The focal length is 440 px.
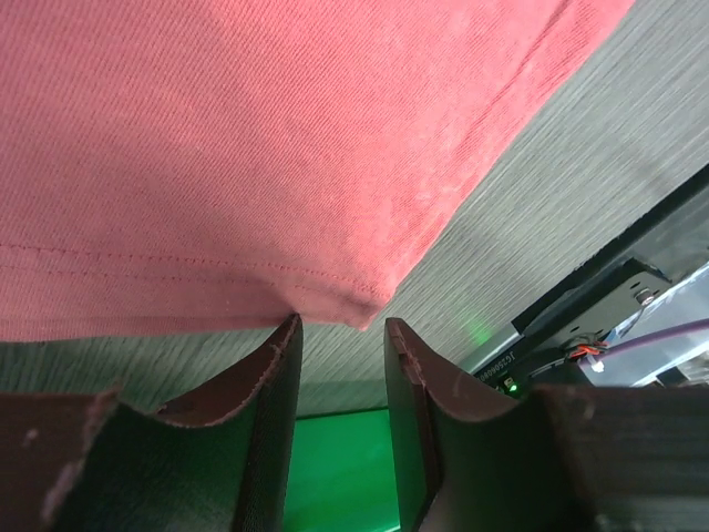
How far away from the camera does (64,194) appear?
0.274 feet

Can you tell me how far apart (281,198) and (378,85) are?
0.113 feet

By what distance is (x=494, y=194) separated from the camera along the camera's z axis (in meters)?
0.139

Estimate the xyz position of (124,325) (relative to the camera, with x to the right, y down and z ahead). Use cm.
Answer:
(-6.3, 1.6, 11.8)

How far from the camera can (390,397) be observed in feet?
0.408

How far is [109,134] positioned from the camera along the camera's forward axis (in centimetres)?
7.8

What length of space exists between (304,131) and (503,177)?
0.228ft

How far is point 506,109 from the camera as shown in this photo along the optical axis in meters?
0.110

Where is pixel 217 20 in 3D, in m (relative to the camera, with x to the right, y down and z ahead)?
(-0.023, -0.041, 0.071)

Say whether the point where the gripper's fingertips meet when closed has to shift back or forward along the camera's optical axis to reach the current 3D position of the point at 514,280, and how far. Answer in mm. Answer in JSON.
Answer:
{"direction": "forward", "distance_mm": 46}

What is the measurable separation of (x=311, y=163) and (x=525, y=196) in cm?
8.1

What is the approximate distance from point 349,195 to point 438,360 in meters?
0.047

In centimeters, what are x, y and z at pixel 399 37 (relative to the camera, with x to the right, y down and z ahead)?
(0.9, -4.6, 8.5)

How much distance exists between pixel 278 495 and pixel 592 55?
13.0cm

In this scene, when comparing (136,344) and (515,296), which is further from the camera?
(515,296)

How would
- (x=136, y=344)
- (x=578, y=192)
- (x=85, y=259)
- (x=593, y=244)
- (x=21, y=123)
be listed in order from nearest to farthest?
1. (x=21, y=123)
2. (x=85, y=259)
3. (x=136, y=344)
4. (x=578, y=192)
5. (x=593, y=244)

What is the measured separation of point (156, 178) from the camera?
0.292ft

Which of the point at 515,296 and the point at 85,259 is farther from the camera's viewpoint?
the point at 515,296

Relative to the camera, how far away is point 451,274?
168 mm

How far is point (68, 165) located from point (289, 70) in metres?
0.045

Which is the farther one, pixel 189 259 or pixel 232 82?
pixel 189 259

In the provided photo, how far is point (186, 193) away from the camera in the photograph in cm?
9.4

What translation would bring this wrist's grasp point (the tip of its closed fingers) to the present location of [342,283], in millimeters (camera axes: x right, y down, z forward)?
(-1, -13, -7)

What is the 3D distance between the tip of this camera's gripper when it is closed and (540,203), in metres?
0.080

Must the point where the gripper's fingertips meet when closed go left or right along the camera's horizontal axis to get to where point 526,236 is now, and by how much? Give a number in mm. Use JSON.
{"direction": "right", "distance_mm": 70}

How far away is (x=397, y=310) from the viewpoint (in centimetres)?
17.4

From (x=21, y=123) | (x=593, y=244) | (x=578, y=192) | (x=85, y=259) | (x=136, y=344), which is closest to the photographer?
(x=21, y=123)
